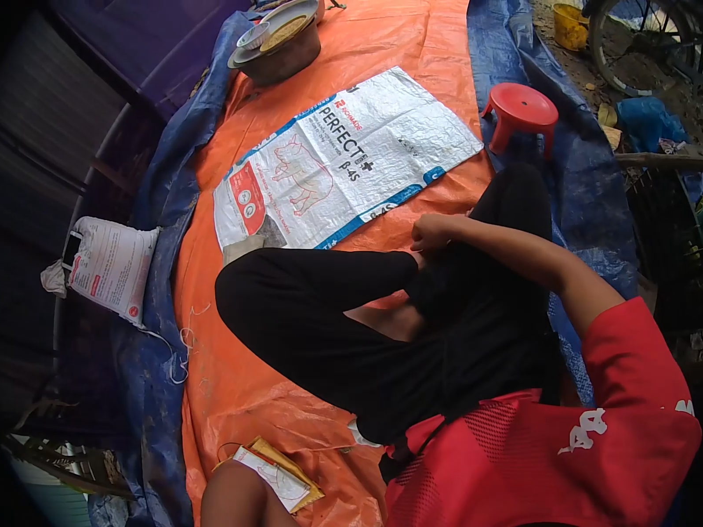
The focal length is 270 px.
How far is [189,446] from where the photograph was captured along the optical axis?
0.64 metres

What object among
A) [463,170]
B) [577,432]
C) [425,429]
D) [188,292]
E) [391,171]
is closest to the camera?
[577,432]

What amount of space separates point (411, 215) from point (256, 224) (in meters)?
0.48

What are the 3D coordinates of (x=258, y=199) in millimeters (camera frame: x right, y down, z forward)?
(-310, -207, 836)

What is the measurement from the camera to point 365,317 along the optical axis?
58.7 centimetres

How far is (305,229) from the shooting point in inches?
30.39

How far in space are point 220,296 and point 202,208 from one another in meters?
0.80

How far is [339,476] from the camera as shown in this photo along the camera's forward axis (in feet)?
1.84

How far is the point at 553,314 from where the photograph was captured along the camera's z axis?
1.348 feet

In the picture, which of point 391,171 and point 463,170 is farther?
point 391,171

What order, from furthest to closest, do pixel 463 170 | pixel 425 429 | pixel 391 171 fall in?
pixel 391 171 → pixel 463 170 → pixel 425 429

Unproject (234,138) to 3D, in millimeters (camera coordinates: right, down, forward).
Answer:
(-527, -543, 1027)

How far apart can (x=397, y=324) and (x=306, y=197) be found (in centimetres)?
46.9

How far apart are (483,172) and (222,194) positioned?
869 millimetres

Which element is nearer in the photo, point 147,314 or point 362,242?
point 362,242

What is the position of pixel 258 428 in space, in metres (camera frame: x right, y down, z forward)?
(-0.269, 0.463, 0.624)

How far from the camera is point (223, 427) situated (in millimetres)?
667

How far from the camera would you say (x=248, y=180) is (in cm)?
85.9

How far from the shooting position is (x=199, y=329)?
0.85 meters

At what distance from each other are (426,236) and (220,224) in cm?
68.8

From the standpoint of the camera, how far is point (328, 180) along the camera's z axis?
0.79 metres

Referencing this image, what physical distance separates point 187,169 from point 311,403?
1.04 metres

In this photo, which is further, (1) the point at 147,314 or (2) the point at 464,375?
(1) the point at 147,314
